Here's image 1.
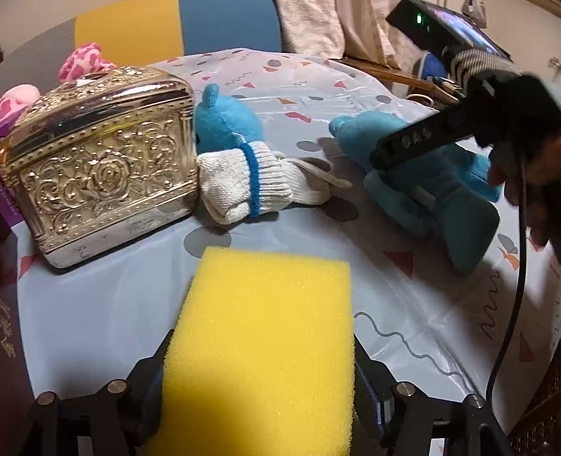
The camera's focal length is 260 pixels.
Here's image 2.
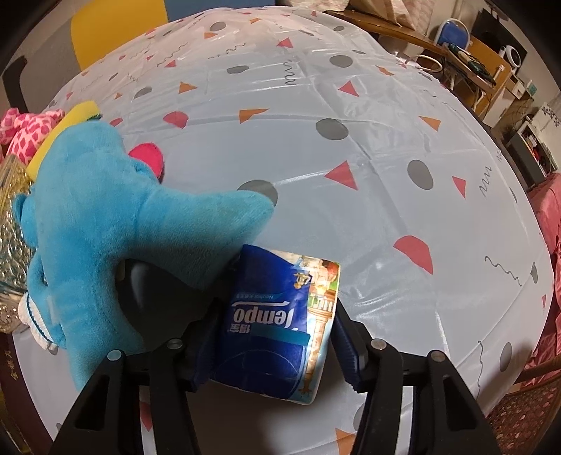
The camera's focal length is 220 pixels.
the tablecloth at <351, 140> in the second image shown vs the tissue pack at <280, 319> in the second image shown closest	the tissue pack
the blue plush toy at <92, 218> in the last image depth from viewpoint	7.5 centimeters
